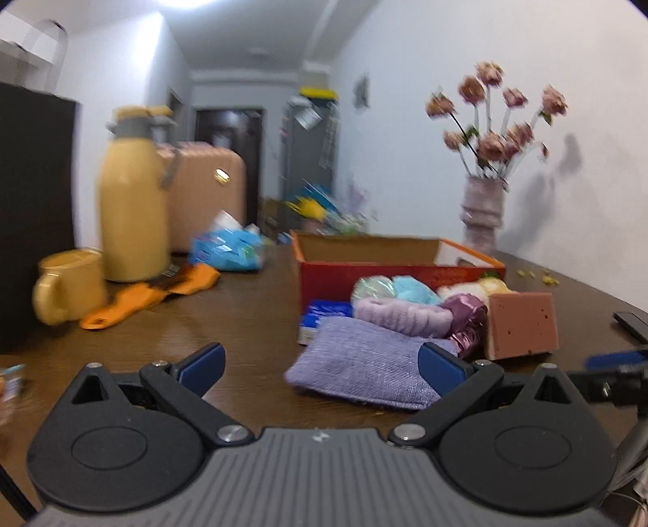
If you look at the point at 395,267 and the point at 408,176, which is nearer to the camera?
the point at 395,267

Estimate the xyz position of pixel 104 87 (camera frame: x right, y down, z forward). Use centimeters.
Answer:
(-211.9, -177.5, 193.7)

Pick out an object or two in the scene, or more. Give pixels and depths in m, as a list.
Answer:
- open red cardboard box (390,272): 0.390 m
- folded purple cloth (360,371): 0.232 m
- lilac fluffy roll (401,318): 0.284 m
- yellow flask (133,199): 0.426 m
- pink sponge block (522,324): 0.276 m

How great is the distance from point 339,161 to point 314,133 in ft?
1.377

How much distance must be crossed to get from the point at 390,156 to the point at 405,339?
1.867 metres

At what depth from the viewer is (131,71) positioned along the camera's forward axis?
77.82 inches

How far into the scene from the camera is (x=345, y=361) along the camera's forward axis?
239mm

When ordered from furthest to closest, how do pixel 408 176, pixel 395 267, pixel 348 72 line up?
pixel 348 72 → pixel 408 176 → pixel 395 267

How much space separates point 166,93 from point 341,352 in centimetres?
378.4

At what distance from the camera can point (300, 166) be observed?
3.140 m

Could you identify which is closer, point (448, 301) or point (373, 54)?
point (448, 301)

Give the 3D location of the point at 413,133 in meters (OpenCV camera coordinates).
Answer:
(0.521, -0.789, 1.567)

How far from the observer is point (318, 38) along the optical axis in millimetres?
2589

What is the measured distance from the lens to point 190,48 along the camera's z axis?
9.283ft

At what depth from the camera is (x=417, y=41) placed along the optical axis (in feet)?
4.443

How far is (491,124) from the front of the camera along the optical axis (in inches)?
37.36

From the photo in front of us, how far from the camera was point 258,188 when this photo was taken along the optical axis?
474.7 cm

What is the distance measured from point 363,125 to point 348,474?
2.640 metres
